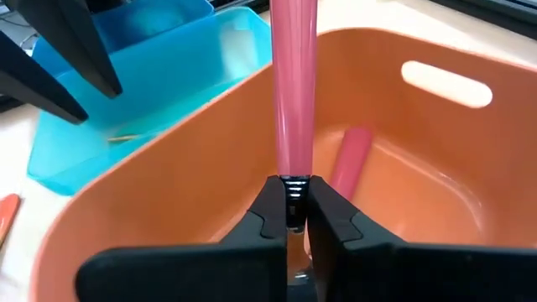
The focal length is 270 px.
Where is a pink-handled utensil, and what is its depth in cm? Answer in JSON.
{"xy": [293, 84], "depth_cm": 8.8}
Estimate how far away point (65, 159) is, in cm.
19.8
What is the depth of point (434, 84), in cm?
23.9
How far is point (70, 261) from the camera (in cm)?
10.7
